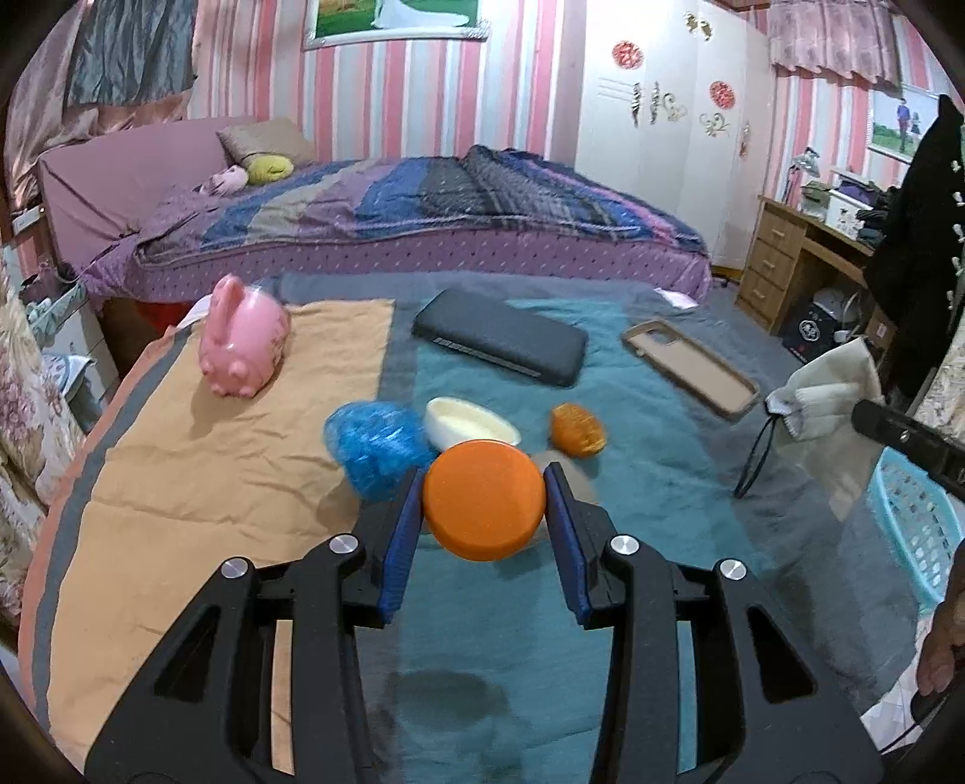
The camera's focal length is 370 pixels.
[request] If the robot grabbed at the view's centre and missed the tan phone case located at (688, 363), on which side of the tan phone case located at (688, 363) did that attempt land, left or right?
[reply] left
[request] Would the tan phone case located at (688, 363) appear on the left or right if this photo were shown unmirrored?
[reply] right
